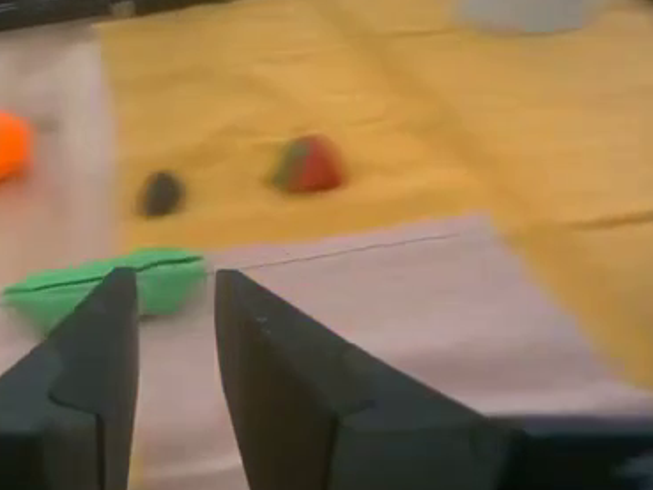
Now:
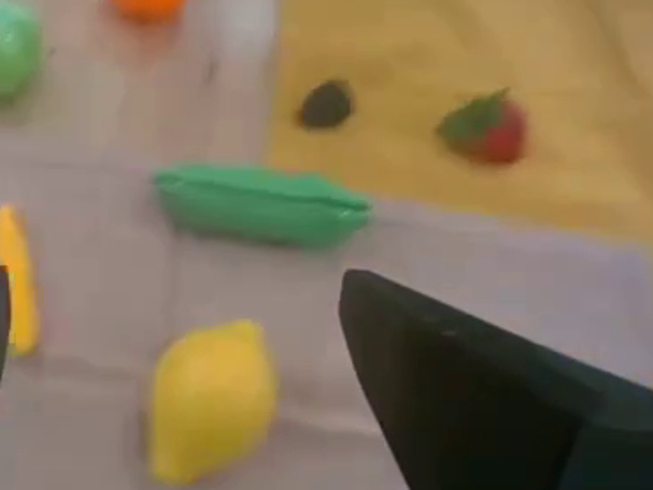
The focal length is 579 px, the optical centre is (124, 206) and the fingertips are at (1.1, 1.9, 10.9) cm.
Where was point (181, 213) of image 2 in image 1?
[41, 319]
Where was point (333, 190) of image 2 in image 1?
[169, 254]
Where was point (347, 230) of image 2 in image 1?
[186, 282]
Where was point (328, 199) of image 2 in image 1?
[160, 261]
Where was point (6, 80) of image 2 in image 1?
out of view
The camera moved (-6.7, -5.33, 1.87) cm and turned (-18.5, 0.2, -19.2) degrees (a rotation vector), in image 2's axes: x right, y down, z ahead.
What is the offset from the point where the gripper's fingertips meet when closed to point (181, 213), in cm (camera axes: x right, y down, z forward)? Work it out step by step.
Match in image 1: (41, 319)
Lens distortion: small
With the camera's turn undone = (41, 319) rotated by (18.5, -0.2, 19.2) degrees = (38, 100)
Shift in x = 38 - 181 = -143 px
Pixels from centre = 38 - 124 = -86 px
Depth = (focal length * move right - pixels from centre * move ahead) / shift = (579 * (-6.7) - (-86) * 1.87) / (-143) = (-3879.3 - (-160.82)) / (-143) = -3718.48 / (-143) = 26.0 cm
Right of the camera = (x - centre x) * depth / focal length = (181 - 124) * 26.0 / 579 = 2.6 cm
Down from the camera = (y - centre y) * depth / focal length = (213 - 206) * 26.0 / 579 = 0.3 cm
From the fingertips = (right, down, depth) - fingertips = (2.6, 0.3, 26.0) - (1.1, 1.9, 10.9) = (1.5, -1.6, 15.1) cm
If I closed now, would that point be between the fingertips? no
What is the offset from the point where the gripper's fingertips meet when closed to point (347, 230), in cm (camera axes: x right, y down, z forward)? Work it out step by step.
Match in image 1: (186, 282)
Lens distortion: small
With the camera's turn undone = (186, 282) rotated by (18.5, -0.2, 19.2) degrees = (187, 113)
Shift in x = 187 - 347 = -160 px
Pixels from centre = 187 - 124 = 63 px
Depth = (focal length * move right - pixels from centre * move ahead) / shift = (579 * (-6.7) - 63 * 1.87) / (-160) = (-3879.3 - 117.81) / (-160) = -3997.11 / (-160) = 25.0 cm
Right of the camera = (x - centre x) * depth / focal length = (347 - 124) * 25.0 / 579 = 9.6 cm
Down from the camera = (y - centre y) * depth / focal length = (230 - 206) * 25.0 / 579 = 1.0 cm
From the fingertips = (right, down, depth) - fingertips = (9.6, 1.0, 25.0) - (1.1, 1.9, 10.9) = (8.5, -0.9, 14.1) cm
If I closed now, would that point be between the fingertips? no
